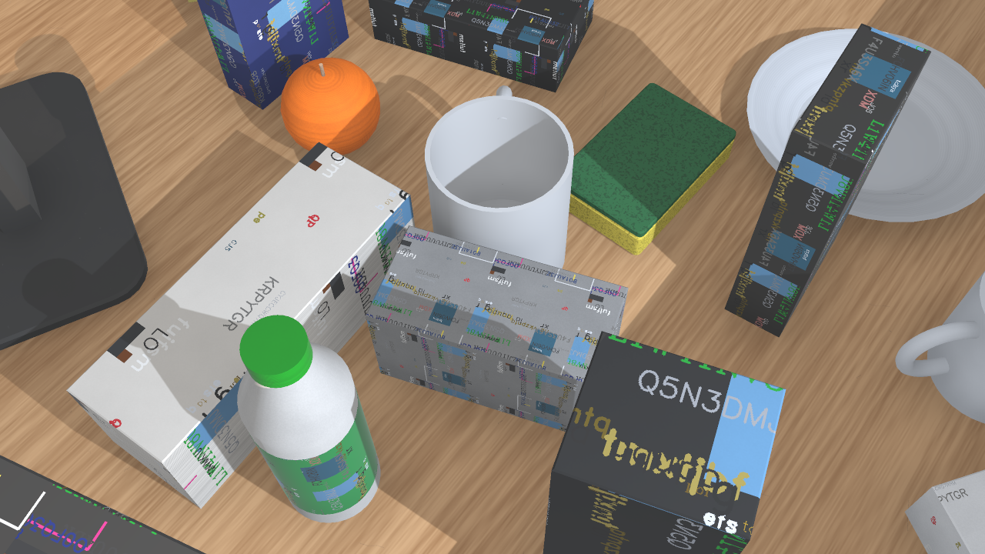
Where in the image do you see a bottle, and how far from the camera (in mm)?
(307,420), 445 mm

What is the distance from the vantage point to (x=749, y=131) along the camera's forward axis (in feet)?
2.284

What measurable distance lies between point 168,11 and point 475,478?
1.524 feet

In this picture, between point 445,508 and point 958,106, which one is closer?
point 445,508

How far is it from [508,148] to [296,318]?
0.583 ft

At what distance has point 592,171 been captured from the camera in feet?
2.111

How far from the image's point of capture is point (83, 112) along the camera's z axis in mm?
703

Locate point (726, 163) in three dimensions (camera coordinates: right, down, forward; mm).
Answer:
(166, -80, 681)

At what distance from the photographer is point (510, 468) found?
565mm

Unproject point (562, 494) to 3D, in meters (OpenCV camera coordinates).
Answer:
(0.028, 0.085, 0.376)

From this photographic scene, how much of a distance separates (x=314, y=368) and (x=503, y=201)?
0.257 metres

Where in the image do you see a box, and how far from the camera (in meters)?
(490,325), 0.530 meters

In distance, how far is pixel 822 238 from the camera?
515 millimetres

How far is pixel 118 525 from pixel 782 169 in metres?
0.367

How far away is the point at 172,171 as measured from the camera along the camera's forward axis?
2.248 ft

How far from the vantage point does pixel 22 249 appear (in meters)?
0.640

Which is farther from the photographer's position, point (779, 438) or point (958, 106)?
point (958, 106)

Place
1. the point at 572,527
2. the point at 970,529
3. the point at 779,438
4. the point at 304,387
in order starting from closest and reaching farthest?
the point at 572,527, the point at 304,387, the point at 970,529, the point at 779,438

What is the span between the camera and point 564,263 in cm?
63.9
